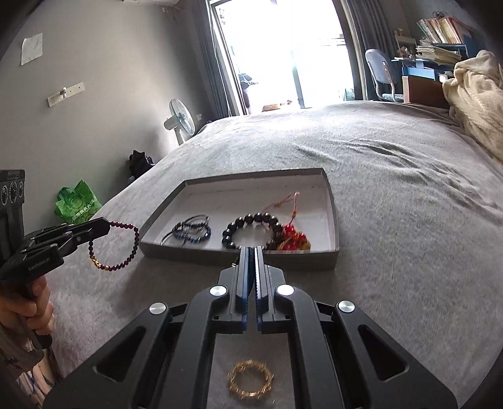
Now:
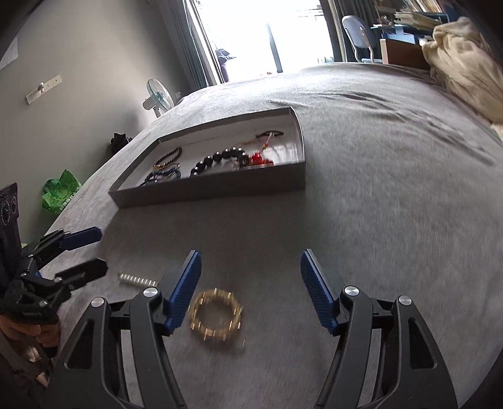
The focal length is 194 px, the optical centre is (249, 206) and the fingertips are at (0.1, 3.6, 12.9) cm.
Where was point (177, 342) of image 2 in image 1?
[216, 399]
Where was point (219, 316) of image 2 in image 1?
[253, 381]
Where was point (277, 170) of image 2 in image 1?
[313, 255]
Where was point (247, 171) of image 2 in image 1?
[285, 254]
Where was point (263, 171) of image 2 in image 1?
[299, 255]
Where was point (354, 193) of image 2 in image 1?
[377, 276]
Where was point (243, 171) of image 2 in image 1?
[280, 254]
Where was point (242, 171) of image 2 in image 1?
[280, 254]
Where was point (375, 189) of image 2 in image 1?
[395, 272]
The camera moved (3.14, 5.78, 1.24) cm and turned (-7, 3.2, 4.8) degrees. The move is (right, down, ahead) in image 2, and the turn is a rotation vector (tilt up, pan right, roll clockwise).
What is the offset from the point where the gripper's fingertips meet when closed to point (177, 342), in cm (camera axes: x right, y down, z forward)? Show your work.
Match in image 1: (216, 399)
Lens distortion: too large to triangulate
Estimated depth ~ 11.1 cm
Right of the camera ~ -5.4 cm
Down from the camera ~ 10.1 cm
Offset = (right, down, depth) - fingertips = (-5.4, 10.1, 11.1) - (0.1, 3.6, 12.9) = (-5.5, 6.5, -1.8) cm
Between the fingers? no
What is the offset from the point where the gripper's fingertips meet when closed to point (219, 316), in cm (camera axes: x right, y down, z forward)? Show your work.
Match in image 1: (253, 381)
Lens distortion: too large to triangulate
Estimated depth ~ 12.4 cm
Right of the camera ~ -2.2 cm
Down from the camera ~ 8.0 cm
Offset = (right, down, depth) - fingertips = (-2.2, 8.0, 12.4) - (0.1, 3.6, 12.9) = (-2.3, 4.4, -0.5) cm
Between the fingers? no
